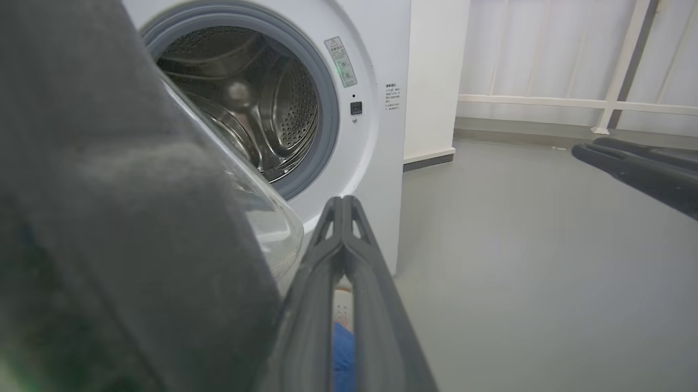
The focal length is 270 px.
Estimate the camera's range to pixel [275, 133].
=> It's 85.1 centimetres away.
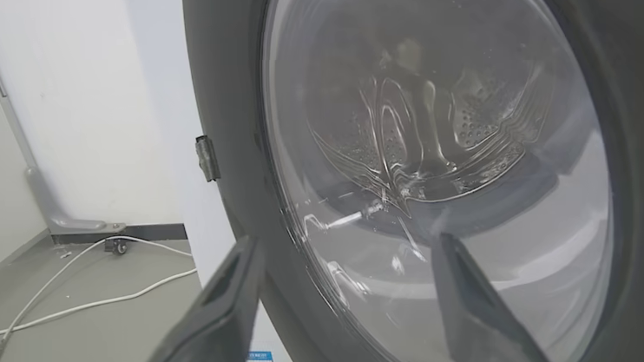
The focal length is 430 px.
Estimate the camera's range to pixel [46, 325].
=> It's 96.8 centimetres away.
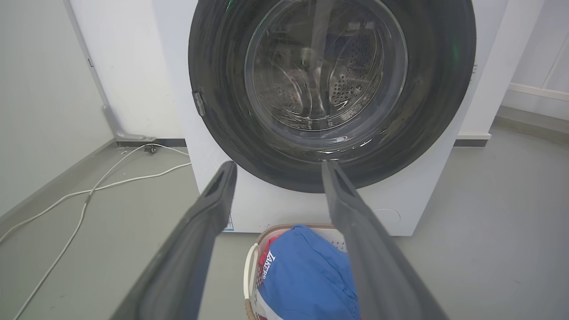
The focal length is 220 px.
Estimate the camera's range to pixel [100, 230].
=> It's 73.1 centimetres away.
